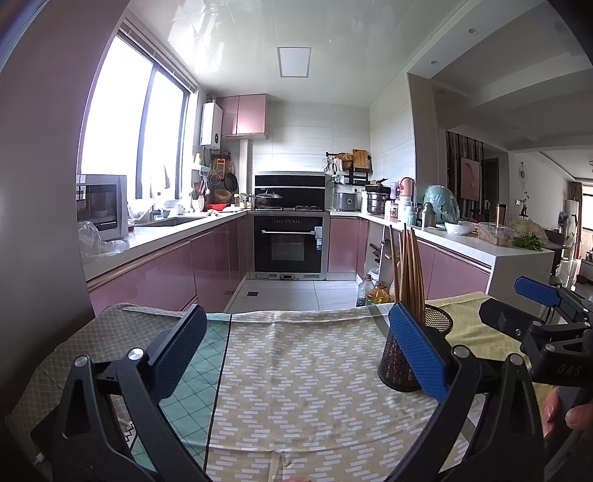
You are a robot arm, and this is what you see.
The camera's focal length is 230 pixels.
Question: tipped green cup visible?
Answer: nope

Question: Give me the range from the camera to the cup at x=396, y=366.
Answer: about 24cm

